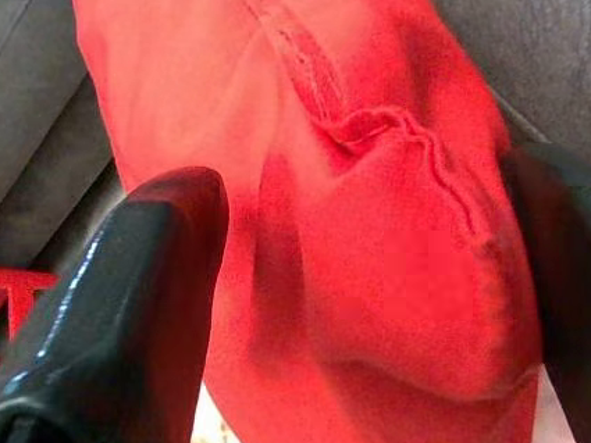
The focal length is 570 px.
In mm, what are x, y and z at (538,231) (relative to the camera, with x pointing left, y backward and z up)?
(-32, -73, -1)

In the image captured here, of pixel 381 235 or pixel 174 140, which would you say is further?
pixel 174 140

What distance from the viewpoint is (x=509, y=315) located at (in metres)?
0.069

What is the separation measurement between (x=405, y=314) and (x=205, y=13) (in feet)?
0.335

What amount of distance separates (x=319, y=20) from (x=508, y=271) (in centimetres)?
5.7

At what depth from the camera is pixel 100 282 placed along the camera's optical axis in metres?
0.065

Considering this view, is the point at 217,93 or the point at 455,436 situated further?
the point at 217,93

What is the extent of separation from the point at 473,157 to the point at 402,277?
21 mm

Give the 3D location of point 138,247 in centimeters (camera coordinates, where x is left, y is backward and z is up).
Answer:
(1.9, -6.9, -0.3)

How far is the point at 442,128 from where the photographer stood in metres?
0.085

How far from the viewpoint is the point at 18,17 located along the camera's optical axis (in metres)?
0.768

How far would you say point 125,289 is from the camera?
0.208ft

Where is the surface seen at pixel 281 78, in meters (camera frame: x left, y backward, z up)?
(0.003, -0.104, 0.027)

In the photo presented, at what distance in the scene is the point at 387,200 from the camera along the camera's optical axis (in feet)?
0.248

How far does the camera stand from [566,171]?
0.071 meters

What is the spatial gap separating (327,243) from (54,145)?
3.030 feet

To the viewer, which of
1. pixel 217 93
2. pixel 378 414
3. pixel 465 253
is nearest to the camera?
pixel 465 253

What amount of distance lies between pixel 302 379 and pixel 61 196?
0.957 meters

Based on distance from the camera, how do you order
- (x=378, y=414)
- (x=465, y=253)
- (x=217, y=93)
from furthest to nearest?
(x=217, y=93) → (x=378, y=414) → (x=465, y=253)

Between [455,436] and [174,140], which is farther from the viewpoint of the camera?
[174,140]

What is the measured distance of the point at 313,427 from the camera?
115mm

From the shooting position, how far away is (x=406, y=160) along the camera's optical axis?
0.074 meters
